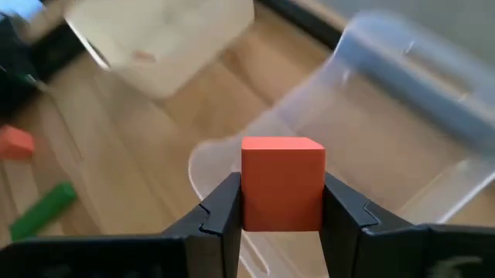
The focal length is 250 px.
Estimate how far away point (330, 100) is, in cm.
26.9
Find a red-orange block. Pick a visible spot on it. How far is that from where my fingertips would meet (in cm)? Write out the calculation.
Where the fingertips would meet: at (276, 183), depth ≈ 10.9 cm
Red-orange block: at (282, 168), depth ≈ 8.6 cm
Ahead = object depth - fingertip depth = 8.6 - 10.9 = -2.3 cm
Right of the fingertips ≈ 0.0 cm
Down from the fingertips ≈ -0.9 cm
Total distance = √(ahead² + right² + down²) = √((-2.3)² + 0.0² + (-0.9)²) = 2.5 cm
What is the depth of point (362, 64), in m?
0.248
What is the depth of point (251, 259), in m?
0.228
